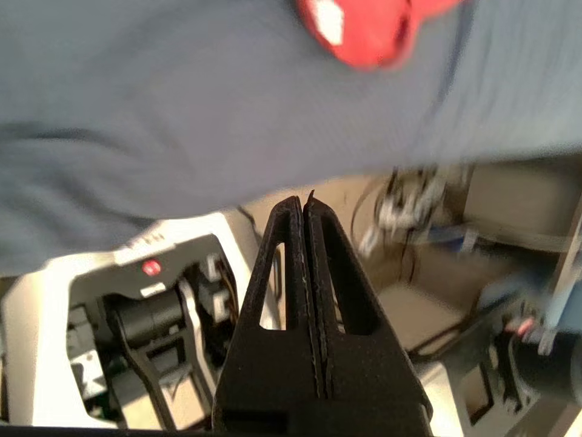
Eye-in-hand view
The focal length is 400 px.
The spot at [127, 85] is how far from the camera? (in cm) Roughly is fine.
24 centimetres
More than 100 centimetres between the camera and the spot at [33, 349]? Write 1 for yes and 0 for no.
0
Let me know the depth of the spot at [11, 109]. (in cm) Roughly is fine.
20 centimetres
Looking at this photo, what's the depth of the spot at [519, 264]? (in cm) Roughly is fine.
135 centimetres
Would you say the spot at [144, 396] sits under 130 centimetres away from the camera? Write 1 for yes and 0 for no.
1
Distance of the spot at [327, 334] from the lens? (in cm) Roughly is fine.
8 centimetres
